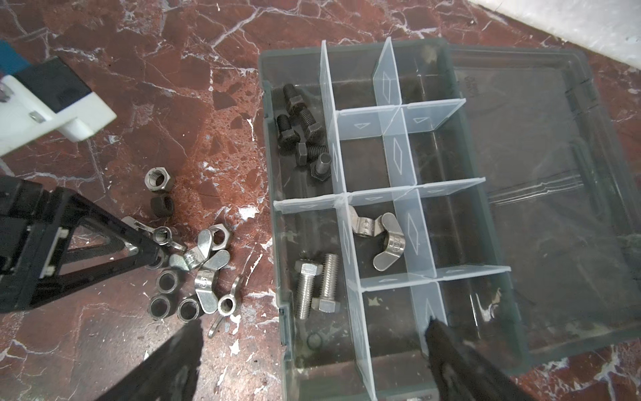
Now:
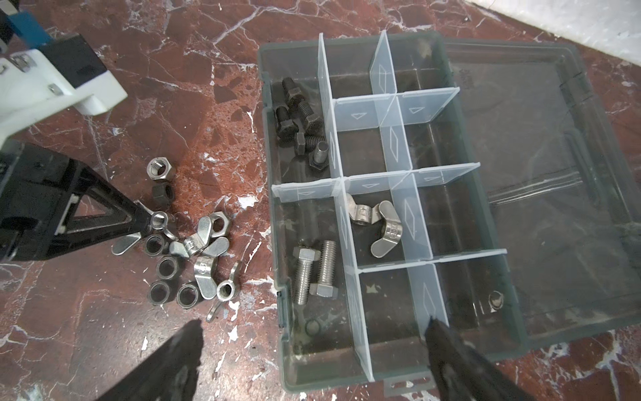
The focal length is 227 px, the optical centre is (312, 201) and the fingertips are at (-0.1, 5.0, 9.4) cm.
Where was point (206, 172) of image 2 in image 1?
[205, 182]
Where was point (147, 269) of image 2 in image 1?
[147, 282]
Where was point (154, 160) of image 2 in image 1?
[152, 171]
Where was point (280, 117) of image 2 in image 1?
[281, 126]
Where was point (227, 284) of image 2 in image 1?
[229, 299]
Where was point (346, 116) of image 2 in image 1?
[349, 126]
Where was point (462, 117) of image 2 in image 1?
[467, 128]
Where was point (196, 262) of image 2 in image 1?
[197, 276]
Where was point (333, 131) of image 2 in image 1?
[335, 142]
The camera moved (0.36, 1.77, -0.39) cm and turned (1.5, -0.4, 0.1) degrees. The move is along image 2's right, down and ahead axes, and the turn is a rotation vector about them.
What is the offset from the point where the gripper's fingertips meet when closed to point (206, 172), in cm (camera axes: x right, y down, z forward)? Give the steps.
In image 1: (205, 182)
Lens distortion: small
Corrected for the turn = (205, 182) rotated by (-1.5, 0.4, -0.1) degrees = (207, 188)
Disparity in y = 188 − 172 = 16 px
Pixels from centre = 188 − 201 = -13 px
Depth = (focal length × move down − pixels from centre × move ahead) / disparity = (227 × 1.77 − (-13) × (-0.39)) / 16 = (401.79 − 5.07) / 16 = 396.72 / 16 = 24.8 cm
Right of the camera ≈ -11.6 cm
Down from the camera ≈ -3.0 cm
From the fingertips = (right, down, depth) − fingertips = (-11.6, -3.0, 24.8) − (-0.1, 5.0, 9.4) = (-11.5, -8.0, 15.4) cm
Would the fingertips close on that exact spot? no
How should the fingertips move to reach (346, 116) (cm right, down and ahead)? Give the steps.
In image 1: (349, 126)
Lens distortion: small
Corrected for the turn = (349, 126) rotated by (-1.5, 0.4, -0.1) degrees = (350, 132)
Disparity in y = 132 − 116 = 16 px
Pixels from centre = 132 − 201 = -69 px
Depth = (focal length × move down − pixels from centre × move ahead) / disparity = (227 × 1.77 − (-69) × (-0.39)) / 16 = (401.79 − 26.91) / 16 = 374.88 / 16 = 23.4 cm
Right of the camera ≈ 3.5 cm
Down from the camera ≈ -8.3 cm
From the fingertips = (right, down, depth) − fingertips = (3.5, -8.3, 23.4) − (-0.1, 5.0, 9.4) = (3.6, -13.3, 14.0) cm
Would the fingertips close on that exact spot? no
